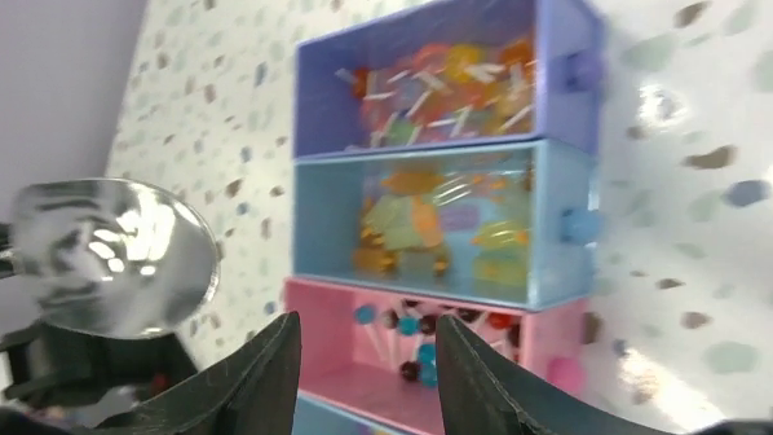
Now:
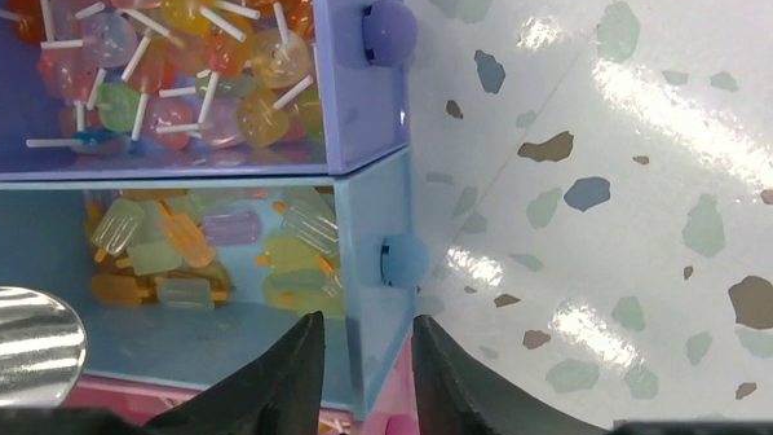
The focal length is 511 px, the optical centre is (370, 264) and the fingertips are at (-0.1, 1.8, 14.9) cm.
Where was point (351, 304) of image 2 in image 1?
[536, 240]
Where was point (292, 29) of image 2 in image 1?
[522, 78]
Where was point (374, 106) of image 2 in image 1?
[572, 118]
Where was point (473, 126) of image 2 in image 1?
[649, 144]
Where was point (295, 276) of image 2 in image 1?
[498, 252]
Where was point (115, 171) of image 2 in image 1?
[391, 148]
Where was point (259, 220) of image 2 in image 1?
[479, 212]
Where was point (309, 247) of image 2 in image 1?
[512, 229]
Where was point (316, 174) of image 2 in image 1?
[525, 139]
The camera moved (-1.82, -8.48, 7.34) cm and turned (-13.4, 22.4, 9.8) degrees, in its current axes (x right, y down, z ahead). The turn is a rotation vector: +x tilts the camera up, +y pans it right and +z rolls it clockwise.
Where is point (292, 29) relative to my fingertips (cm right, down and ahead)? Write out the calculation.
Same point in image 1: (522, 78)
Lens distortion: small
Without the rotation = (522, 78) rotated by (13.4, -22.4, -9.8) degrees = (276, -75)
Disparity in y = -75 - 29 = -104 px
Pixels from centre = -75 - 264 = -339 px
Depth = (focal length · move down - pixels from centre · move ahead) / disparity = (511 · (-8.48) - (-339) · 7.34) / (-104) = (-4333.28 - (-2488.26)) / (-104) = -1845.02 / (-104) = 17.7 cm
Right of the camera = (x - centre x) · depth / focal length = (292 - 370) · 17.7 / 511 = -2.7 cm
Down from the camera = (y - centre y) · depth / focal length = (29 - 264) · 17.7 / 511 = -8.1 cm
From the fingertips = (right, down, depth) - fingertips = (-2.7, -8.1, 17.7) - (-0.1, 1.8, 14.9) = (-2.6, -9.9, 2.8) cm
If I closed now, would that point be between the fingertips? no
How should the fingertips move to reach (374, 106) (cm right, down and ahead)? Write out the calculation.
Same point in image 1: (572, 118)
Lens distortion: small
Without the rotation = (572, 118) rotated by (13.4, -22.4, -9.8) degrees = (333, -26)
Disparity in y = -26 - 106 = -132 px
Pixels from centre = -26 - 264 = -290 px
Depth = (focal length · move down - pixels from centre · move ahead) / disparity = (511 · (-8.48) - (-290) · 7.34) / (-132) = (-4333.28 - (-2128.6)) / (-132) = -2204.68 / (-132) = 16.7 cm
Right of the camera = (x - centre x) · depth / focal length = (374 - 370) · 16.7 / 511 = 0.1 cm
Down from the camera = (y - centre y) · depth / focal length = (106 - 264) · 16.7 / 511 = -5.2 cm
From the fingertips = (right, down, depth) - fingertips = (0.1, -5.2, 16.7) - (-0.1, 1.8, 14.9) = (0.2, -7.0, 1.8) cm
If I closed now, would that point be between the fingertips? no
